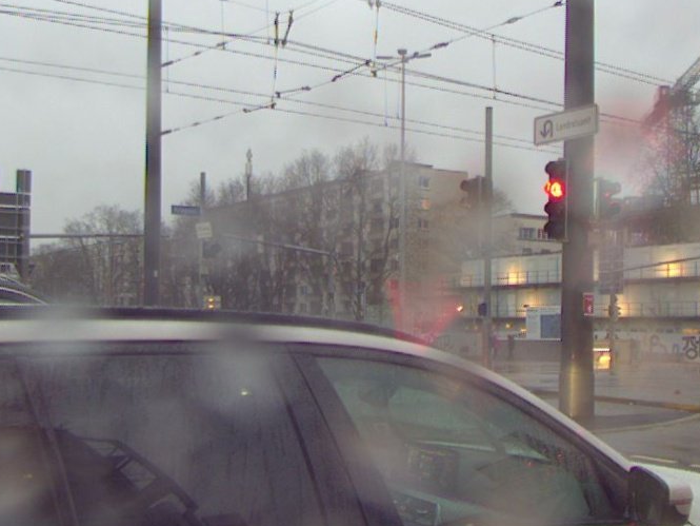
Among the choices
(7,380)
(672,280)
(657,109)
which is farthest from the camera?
(672,280)

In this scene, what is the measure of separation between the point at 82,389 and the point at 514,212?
13.8m

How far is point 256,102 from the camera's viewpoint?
23253 mm

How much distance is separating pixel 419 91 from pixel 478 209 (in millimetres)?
2278

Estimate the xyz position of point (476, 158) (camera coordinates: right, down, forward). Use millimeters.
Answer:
(1824, -1468, 15545)

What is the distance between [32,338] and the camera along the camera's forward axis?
205 cm

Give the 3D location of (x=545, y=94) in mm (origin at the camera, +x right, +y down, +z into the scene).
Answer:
(2753, -2296, 15211)

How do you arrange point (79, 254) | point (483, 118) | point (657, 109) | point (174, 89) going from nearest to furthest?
1. point (79, 254)
2. point (657, 109)
3. point (483, 118)
4. point (174, 89)

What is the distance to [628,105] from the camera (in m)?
14.8

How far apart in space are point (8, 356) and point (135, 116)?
21.6m

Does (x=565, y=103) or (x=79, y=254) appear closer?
(x=79, y=254)

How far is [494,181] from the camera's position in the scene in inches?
610

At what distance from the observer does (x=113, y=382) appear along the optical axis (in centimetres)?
220

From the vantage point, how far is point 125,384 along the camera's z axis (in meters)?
2.19

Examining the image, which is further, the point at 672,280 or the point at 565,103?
the point at 672,280

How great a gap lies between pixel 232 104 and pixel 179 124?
1.25 metres

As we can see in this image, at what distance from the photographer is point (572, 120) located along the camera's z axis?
15.0m

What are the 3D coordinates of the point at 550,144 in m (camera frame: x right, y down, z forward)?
(2.83, -1.61, 15.22)

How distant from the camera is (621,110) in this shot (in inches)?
586

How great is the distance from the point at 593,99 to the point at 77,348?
13423 millimetres

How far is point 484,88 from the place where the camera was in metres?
15.4

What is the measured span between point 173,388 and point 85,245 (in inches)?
14.2

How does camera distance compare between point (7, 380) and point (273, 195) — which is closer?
point (7, 380)
